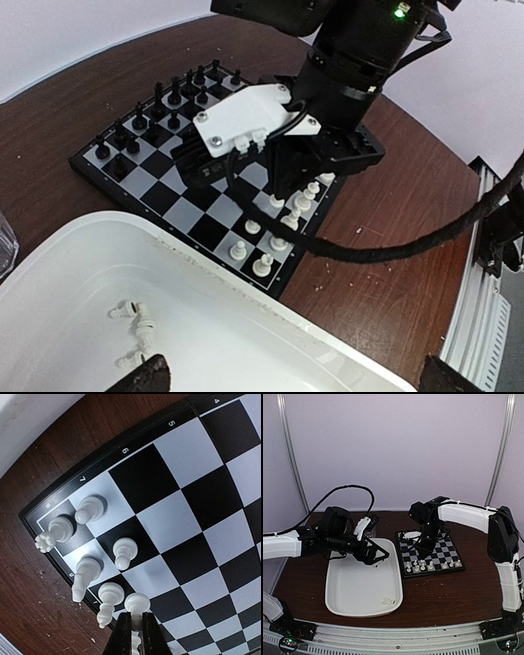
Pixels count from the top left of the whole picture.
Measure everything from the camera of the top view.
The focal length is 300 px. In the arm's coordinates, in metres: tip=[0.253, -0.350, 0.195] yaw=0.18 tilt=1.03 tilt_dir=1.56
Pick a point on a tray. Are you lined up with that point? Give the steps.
Tray: pixel (266, 311)
Where the gripper would land, going straight down: (231, 385)
Offset right in the picture ~ 0.013 m
Offset up in the picture ~ 0.054 m
Picture right, in the arm's axes = (cos(yaw), sin(yaw)) = (cos(0.18), sin(0.18)) = (0.984, 0.179)
Picture up, in the arm's axes = (-sin(yaw), cos(yaw)) = (-0.179, 0.984)
Move = offset right * picture right + offset up * picture up = 0.013 * (0.984, 0.179) + 0.054 * (-0.179, 0.984) = (0.003, 0.055) m
Goal = tip + move = (0.253, -0.350) + (0.003, 0.055) = (0.256, -0.295) m
Length of the move = sqrt(0.003**2 + 0.055**2) = 0.055 m
Lined up (within 0.02 m)? 0.055 >= 0.02, so no
